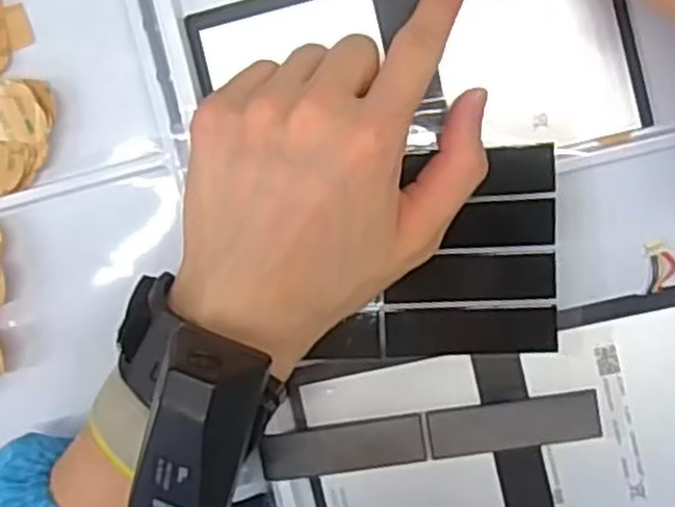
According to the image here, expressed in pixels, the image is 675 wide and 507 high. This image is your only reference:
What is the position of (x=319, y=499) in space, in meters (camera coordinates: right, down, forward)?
(-0.008, 0.103, 0.340)

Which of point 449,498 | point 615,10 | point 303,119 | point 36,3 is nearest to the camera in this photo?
point 303,119

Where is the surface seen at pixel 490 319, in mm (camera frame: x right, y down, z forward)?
(63, 26, 327)

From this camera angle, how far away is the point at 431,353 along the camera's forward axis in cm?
33.0

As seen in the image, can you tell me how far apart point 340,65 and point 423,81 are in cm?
3.2

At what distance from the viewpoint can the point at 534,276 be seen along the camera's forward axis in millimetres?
322

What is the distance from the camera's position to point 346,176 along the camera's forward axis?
0.265 m

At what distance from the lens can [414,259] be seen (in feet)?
0.957

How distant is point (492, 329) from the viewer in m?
0.327

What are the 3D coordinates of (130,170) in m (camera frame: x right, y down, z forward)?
(-0.096, -0.039, 0.356)

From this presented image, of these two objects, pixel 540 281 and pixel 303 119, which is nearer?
pixel 303 119

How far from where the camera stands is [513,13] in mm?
310

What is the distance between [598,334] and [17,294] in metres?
0.257

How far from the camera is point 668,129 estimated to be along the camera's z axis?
30.7 centimetres

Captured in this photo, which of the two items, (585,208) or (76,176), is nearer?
(585,208)

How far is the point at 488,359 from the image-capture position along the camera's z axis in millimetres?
329

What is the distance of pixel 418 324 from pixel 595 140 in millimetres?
104

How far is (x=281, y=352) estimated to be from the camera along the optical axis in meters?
0.290

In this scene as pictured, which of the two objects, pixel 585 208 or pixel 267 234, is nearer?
pixel 267 234

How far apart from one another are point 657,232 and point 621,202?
21mm

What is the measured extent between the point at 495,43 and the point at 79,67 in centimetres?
18.7

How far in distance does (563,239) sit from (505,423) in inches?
3.13

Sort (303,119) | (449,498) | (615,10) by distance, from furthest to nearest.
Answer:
(449,498), (615,10), (303,119)
